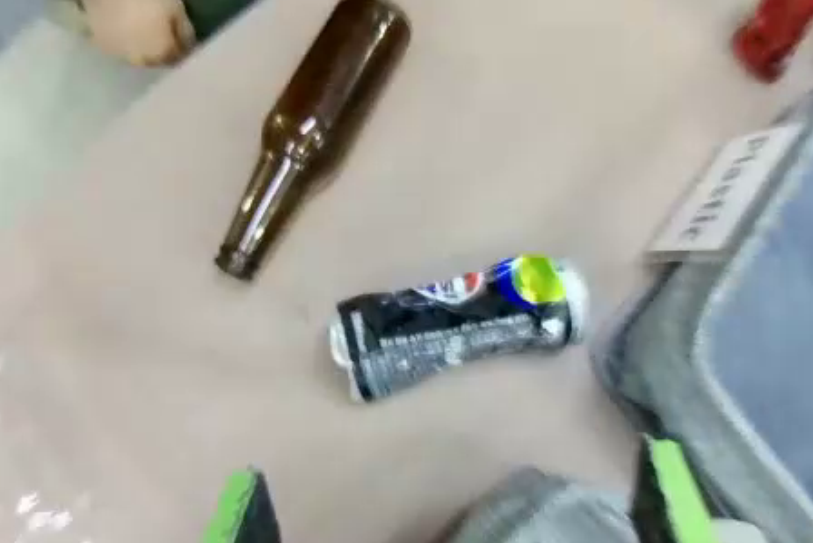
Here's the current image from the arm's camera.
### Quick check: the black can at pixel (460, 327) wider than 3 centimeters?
Yes

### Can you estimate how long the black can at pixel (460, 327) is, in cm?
Approximately 13.7 centimeters

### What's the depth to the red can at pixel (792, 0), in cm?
Approximately 33.9 centimeters

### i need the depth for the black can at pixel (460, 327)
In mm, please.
Approximately 332 millimeters

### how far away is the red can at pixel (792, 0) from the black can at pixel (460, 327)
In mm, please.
Approximately 329 millimeters

